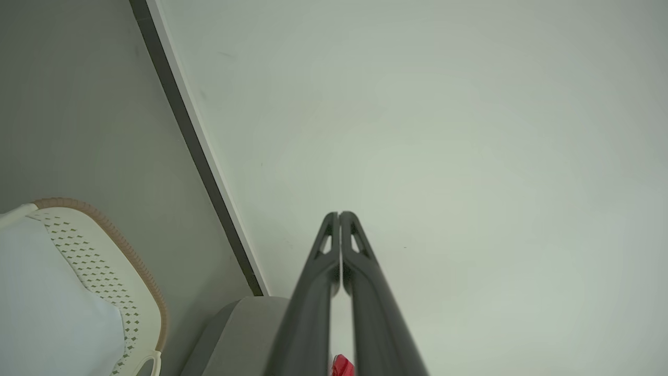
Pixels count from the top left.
### Is the point at x=489, y=209 or is the point at x=465, y=133 the farther one from the camera?
A. the point at x=465, y=133
B. the point at x=489, y=209
B

### farther from camera: the point at x=238, y=229 or the point at x=134, y=326?
A. the point at x=238, y=229
B. the point at x=134, y=326
A

### How far away does the point at x=577, y=98 sit from the point where this was shot?
A. 22in
B. 14in
A

### Nearer to camera: the point at x=354, y=29, or the point at x=555, y=241?
A. the point at x=354, y=29
B. the point at x=555, y=241
A

### How far does the point at x=238, y=229 sit from the point at x=555, y=241?
A. 39in
B. 19in
C. 174in
D. 83in
A

